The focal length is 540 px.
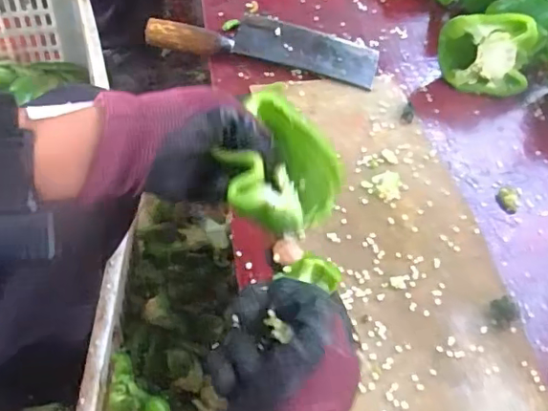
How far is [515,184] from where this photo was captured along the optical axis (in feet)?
1.823

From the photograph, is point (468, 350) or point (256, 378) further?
point (468, 350)

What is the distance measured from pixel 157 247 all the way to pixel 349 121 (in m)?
0.252

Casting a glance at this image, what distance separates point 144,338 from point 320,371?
35.3 centimetres

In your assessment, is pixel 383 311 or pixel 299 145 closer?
pixel 299 145

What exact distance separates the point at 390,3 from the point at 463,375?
1.511ft

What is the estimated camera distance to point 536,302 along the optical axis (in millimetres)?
492

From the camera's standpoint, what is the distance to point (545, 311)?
1.603ft

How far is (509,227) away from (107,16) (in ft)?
2.148

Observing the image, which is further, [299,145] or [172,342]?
[172,342]

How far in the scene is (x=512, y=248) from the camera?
20.51 inches

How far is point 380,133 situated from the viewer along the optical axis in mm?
565

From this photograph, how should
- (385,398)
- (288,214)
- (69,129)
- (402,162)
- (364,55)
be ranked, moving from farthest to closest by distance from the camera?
(364,55) > (402,162) > (385,398) > (288,214) > (69,129)

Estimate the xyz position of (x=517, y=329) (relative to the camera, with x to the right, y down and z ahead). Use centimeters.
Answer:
(19.8, 10.0, 46.6)

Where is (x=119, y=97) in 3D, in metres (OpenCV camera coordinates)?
(-0.102, -0.071, 0.346)

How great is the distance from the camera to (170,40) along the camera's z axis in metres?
0.581

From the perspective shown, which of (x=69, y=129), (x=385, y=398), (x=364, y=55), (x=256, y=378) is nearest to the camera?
(x=256, y=378)

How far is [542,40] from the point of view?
0.583 meters

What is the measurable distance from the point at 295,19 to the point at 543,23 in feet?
0.882

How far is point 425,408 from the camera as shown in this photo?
0.422m

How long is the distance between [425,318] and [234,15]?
16.04 inches

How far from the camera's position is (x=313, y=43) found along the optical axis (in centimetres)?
62.3

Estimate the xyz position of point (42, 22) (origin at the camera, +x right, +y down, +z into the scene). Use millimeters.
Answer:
(-361, -286, 807)
